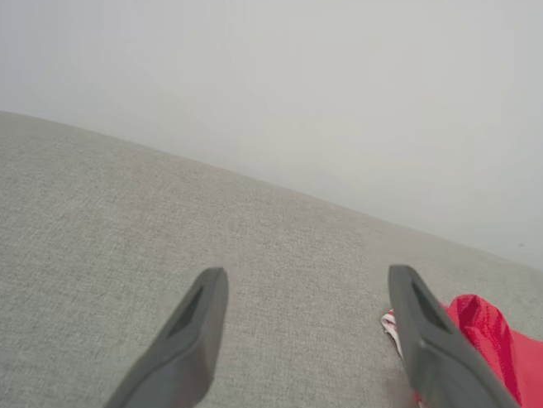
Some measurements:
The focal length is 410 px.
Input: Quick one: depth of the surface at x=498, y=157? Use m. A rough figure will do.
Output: ~0.64 m
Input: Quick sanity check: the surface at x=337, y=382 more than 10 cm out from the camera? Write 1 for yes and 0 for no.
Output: 1
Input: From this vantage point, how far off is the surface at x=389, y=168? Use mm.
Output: ~653 mm
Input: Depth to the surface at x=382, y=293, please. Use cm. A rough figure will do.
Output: ~31 cm
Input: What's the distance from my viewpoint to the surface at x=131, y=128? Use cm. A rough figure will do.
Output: ~63 cm
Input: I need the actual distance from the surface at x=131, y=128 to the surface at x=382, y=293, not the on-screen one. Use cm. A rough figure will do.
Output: ~47 cm
